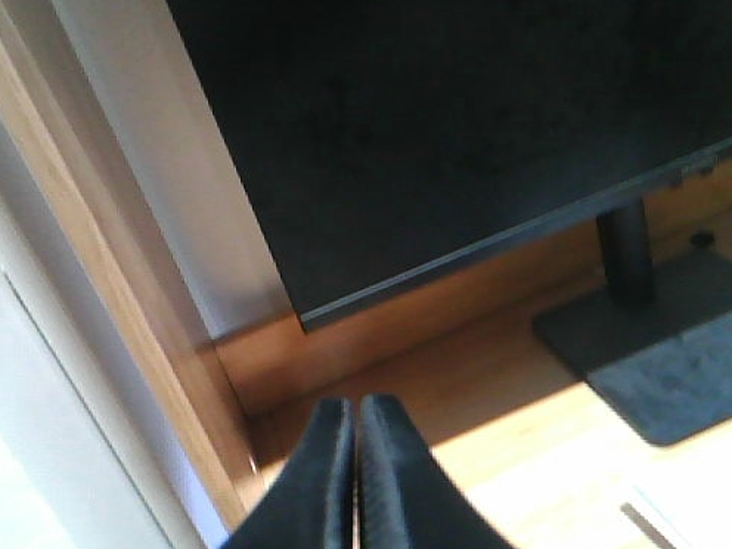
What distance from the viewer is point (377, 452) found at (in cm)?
9.8

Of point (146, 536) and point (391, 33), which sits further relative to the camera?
point (146, 536)

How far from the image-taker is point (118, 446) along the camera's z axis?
473mm

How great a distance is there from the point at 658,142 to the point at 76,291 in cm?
37.2

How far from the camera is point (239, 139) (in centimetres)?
38.1

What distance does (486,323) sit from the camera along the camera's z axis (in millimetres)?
655

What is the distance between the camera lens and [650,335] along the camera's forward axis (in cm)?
56.7

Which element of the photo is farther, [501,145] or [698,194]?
[698,194]

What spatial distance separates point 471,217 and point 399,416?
0.33 m

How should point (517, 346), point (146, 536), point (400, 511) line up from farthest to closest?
point (517, 346), point (146, 536), point (400, 511)

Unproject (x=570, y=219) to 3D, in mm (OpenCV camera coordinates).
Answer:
(123, -33, 449)

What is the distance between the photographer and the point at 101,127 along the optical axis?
1.547ft

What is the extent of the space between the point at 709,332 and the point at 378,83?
32.8cm

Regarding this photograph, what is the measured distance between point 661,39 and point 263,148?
0.768 ft

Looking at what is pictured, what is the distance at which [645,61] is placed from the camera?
1.393 ft

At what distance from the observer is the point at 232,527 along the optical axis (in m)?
0.40

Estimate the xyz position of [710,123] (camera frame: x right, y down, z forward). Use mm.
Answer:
(207, -91, 451)

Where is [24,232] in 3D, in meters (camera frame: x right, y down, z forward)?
(-0.203, -0.025, 0.434)

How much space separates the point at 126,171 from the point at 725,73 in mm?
386

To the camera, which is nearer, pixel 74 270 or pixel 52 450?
pixel 52 450

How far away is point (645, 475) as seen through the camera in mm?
464

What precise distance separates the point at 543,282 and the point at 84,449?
1.366 ft

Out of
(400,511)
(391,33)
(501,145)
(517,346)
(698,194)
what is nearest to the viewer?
(400,511)
